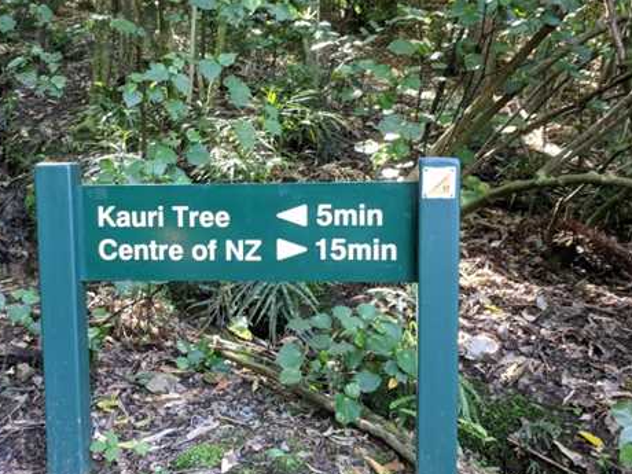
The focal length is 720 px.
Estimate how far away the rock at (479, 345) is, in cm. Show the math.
Edges: (459, 347), (500, 347)
True size ≈ 20.9 cm
Size in the image = 500 - 459 = 41 px
Distance = focal length · true size / size in the image = 720 · 20.9 / 41 = 367.0 cm
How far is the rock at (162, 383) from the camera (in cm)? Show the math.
Edges: (143, 382), (181, 385)
True size ≈ 15.1 cm
Size in the image = √((181 - 143)² + (385 - 382)²) = 38 px
Distance = focal length · true size / size in the image = 720 · 15.1 / 38 = 286.1 cm
